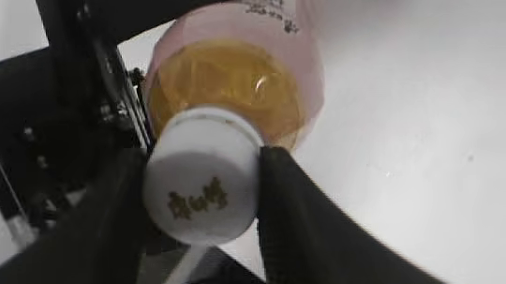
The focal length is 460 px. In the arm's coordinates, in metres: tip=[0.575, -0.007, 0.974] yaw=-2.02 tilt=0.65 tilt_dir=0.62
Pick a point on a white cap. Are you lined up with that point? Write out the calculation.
White cap: pixel (201, 191)
Spot straight below the gripper: (203, 182)
Error right in the picture ≈ 0.004 m
Error up in the picture ≈ 0.000 m
Picture right, in the arm's axes = (cos(yaw), sin(yaw)) = (cos(-2.02), sin(-2.02)) = (-0.434, -0.901)
Picture up, in the arm's axes = (-sin(yaw), cos(yaw)) = (0.901, -0.434)
Move = error right × picture right + error up × picture up = 0.004 × (-0.434, -0.901) + 0.000 × (0.901, -0.434) = (-0.002, -0.004) m
New position = tip + move = (0.575, -0.007) + (-0.002, -0.004) = (0.573, -0.011) m
Distance to move = √((-0.002)² + (-0.004)²) = 0.004 m
Lined up (within 0.02 m)? 0.004 < 0.02, so yes
